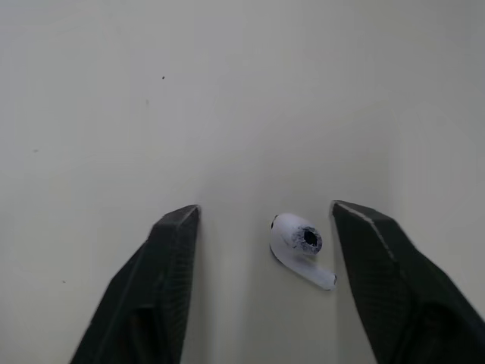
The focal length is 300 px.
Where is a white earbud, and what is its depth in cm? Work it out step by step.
Position in the image: (297, 240)
Opposite edges: (294, 270), (317, 231)
Size in pixels = √((317 - 294)² + (270 - 231)²) = 45 px
True size ≈ 1.5 cm
Distance from the camera = focal length × true size / size in pixels = 300 × 1.5 / 45 = 10.0 cm
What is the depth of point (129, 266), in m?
0.069
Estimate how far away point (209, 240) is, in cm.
10.2
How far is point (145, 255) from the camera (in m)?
0.069
